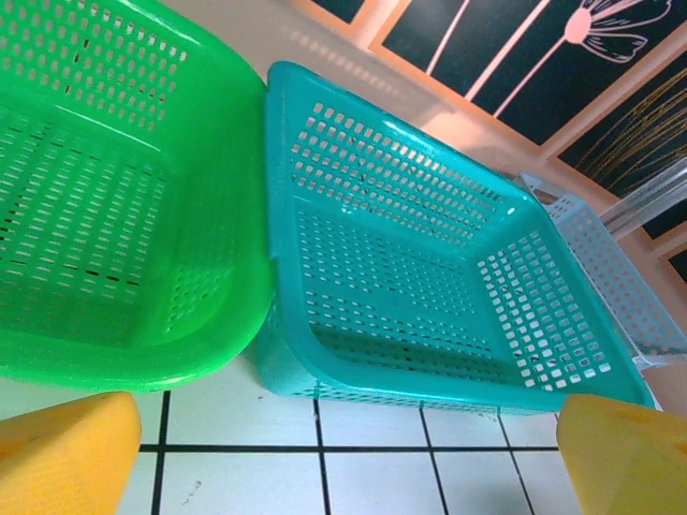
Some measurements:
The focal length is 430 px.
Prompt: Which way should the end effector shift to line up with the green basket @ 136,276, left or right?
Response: left

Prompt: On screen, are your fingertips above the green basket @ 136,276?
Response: no

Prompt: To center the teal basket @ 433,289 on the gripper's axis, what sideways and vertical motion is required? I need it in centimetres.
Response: 9.4 centimetres right, then 15.6 centimetres down

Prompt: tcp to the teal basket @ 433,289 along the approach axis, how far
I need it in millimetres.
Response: approximately 321 millimetres

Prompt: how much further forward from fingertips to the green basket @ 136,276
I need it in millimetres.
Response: approximately 167 millimetres

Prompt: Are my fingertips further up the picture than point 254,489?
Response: yes

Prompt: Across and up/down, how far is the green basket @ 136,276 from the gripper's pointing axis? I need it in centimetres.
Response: 13.3 centimetres left, then 5.7 centimetres down

